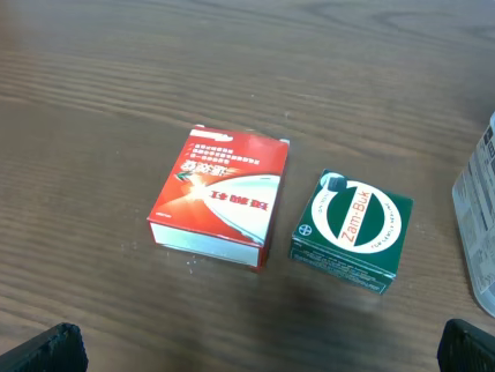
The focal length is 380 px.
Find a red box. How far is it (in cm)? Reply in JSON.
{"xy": [210, 217], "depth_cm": 22.3}
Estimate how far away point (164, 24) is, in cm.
41.6
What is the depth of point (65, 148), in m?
0.293
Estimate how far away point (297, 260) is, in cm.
24.0
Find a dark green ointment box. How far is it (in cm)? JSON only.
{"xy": [351, 227], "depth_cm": 22.7}
